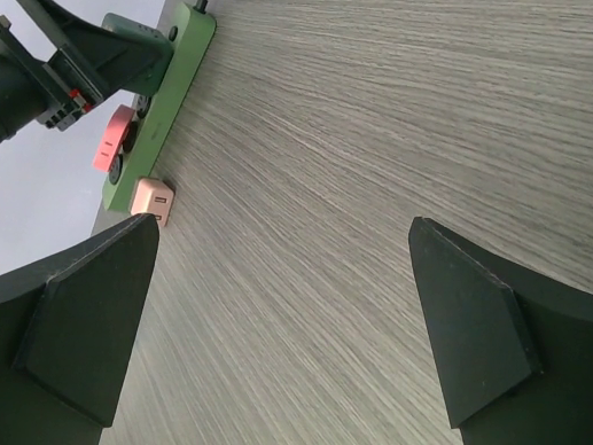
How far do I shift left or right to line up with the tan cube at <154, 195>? Left: 128 millimeters.
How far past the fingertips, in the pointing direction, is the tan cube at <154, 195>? 176 millimeters.
